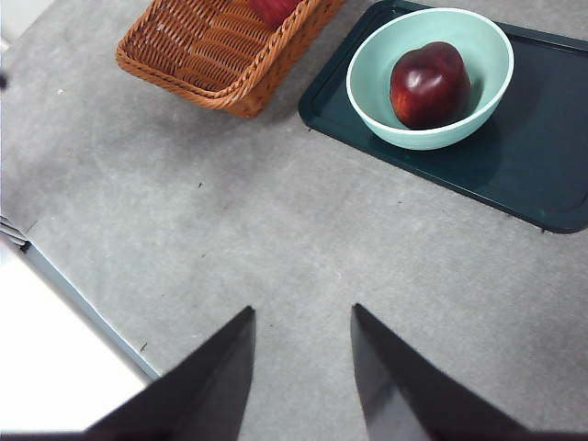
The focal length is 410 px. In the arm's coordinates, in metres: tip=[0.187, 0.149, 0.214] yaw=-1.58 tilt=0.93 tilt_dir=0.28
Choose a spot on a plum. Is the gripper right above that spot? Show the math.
Plum: pixel (429, 83)
Spot straight below the gripper: (400, 394)
Error right in the picture ≈ 0.053 m
Error up in the picture ≈ 0.206 m
Picture right, in the arm's axes = (cos(yaw), sin(yaw)) = (cos(-1.58), sin(-1.58)) = (-0.009, -1.000)
Picture up, in the arm's axes = (-sin(yaw), cos(yaw)) = (1.000, -0.009)
Move = error right × picture right + error up × picture up = 0.053 × (-0.009, -1.000) + 0.206 × (1.000, -0.009) = (0.206, -0.055) m
Goal = tip + move = (0.187, 0.149) + (0.206, -0.055) = (0.393, 0.094) m
Length of the move = √(0.206² + (-0.055)²) = 0.213 m
Lined up (within 0.02 m)? 0.213 ≥ 0.02, so no
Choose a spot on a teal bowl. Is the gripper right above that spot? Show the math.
Teal bowl: pixel (367, 102)
Spot straight below the gripper: (400, 394)
Error right in the picture ≈ 0.004 m
Error up in the picture ≈ 0.219 m
Picture right, in the arm's axes = (cos(yaw), sin(yaw)) = (cos(-1.58), sin(-1.58)) = (-0.009, -1.000)
Picture up, in the arm's axes = (-sin(yaw), cos(yaw)) = (1.000, -0.009)
Move = error right × picture right + error up × picture up = 0.004 × (-0.009, -1.000) + 0.219 × (1.000, -0.009) = (0.219, -0.006) m
Goal = tip + move = (0.187, 0.149) + (0.219, -0.006) = (0.406, 0.143) m
Length of the move = √(0.219² + (-0.006)²) = 0.219 m
Lined up (within 0.02 m)? 0.219 ≥ 0.02, so no
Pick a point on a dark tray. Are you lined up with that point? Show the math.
Dark tray: pixel (542, 184)
Spot straight below the gripper: (400, 394)
Error right in the picture ≈ 0.118 m
Error up in the picture ≈ 0.139 m
Picture right, in the arm's axes = (cos(yaw), sin(yaw)) = (cos(-1.58), sin(-1.58)) = (-0.009, -1.000)
Picture up, in the arm's axes = (-sin(yaw), cos(yaw)) = (1.000, -0.009)
Move = error right × picture right + error up × picture up = 0.118 × (-0.009, -1.000) + 0.139 × (1.000, -0.009) = (0.138, -0.119) m
Goal = tip + move = (0.187, 0.149) + (0.138, -0.119) = (0.325, 0.030) m
Length of the move = √(0.138² + (-0.119)²) = 0.182 m
Lined up (within 0.02 m)? 0.182 ≥ 0.02, so no
